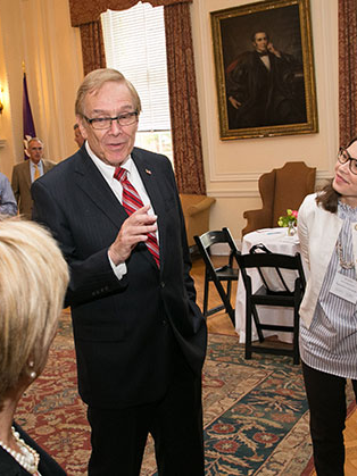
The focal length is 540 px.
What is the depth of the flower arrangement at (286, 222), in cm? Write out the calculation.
Edge pixels: (288, 208), (288, 235)
True size: about 24.5 cm
Apparent size = 235 - 208 = 27 px
Depth = focal length * true size / apparent size = 540 * 24.5 / 27 = 490.0 cm
